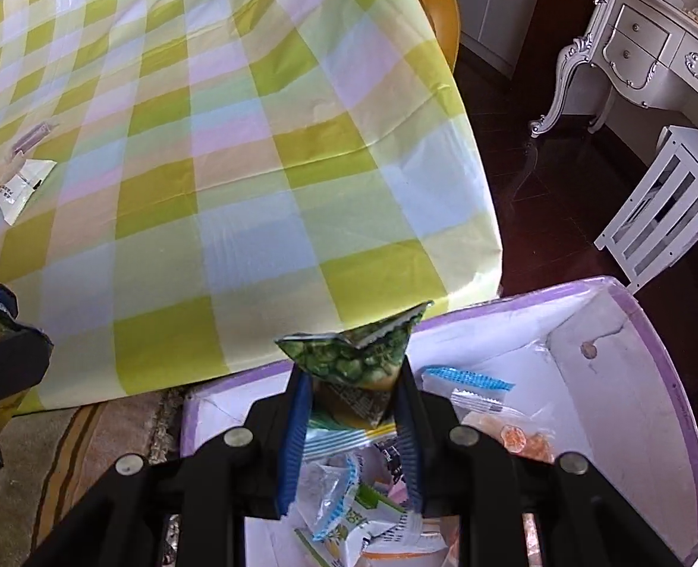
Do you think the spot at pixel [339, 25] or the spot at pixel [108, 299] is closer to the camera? spot at pixel [108, 299]
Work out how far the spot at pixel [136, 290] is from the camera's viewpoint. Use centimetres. 17.0
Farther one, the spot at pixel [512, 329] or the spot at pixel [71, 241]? spot at pixel [512, 329]
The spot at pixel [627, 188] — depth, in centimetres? 120.4
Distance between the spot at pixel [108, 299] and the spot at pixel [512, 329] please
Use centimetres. 26.4
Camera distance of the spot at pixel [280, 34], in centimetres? 26.7
